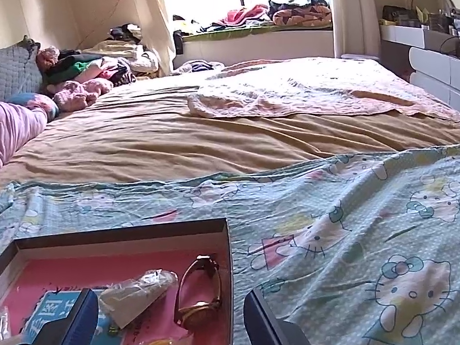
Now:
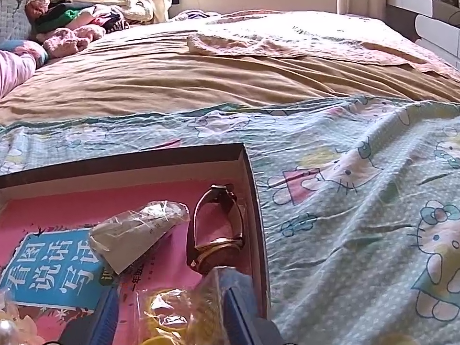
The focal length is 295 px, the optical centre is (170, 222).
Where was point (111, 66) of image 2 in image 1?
[118, 126]
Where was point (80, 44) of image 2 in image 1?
[89, 99]
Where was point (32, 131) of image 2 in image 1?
[46, 192]
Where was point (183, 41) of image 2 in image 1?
[184, 100]
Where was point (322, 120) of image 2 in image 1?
[302, 185]
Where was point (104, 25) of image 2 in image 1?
[112, 78]
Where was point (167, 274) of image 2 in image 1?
[160, 329]
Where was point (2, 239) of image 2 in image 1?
[24, 295]
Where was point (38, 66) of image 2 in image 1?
[49, 120]
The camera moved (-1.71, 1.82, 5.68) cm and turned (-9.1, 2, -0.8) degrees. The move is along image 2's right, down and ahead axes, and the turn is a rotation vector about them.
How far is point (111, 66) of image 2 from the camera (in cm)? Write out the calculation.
Same point in image 1: (118, 126)
Lens distortion: too large to triangulate
Depth by eye ≈ 77.8 cm
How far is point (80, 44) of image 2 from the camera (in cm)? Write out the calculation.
Same point in image 1: (89, 99)
Lens distortion: too large to triangulate
Depth by eye ≈ 125.1 cm
